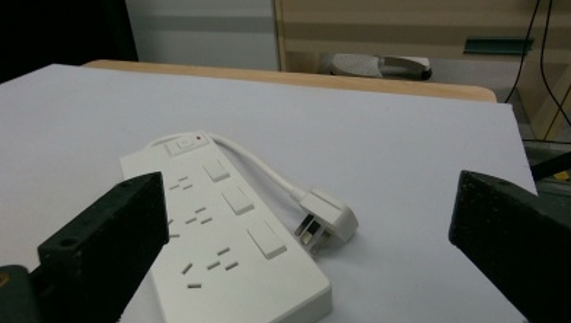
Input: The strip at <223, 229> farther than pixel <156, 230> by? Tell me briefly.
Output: By about 12.1 centimeters.
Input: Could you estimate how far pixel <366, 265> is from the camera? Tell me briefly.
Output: About 20.7 centimeters from the camera.
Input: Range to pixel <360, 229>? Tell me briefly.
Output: 23.2 centimeters from the camera.
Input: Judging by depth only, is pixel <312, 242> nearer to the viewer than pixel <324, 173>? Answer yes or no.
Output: yes
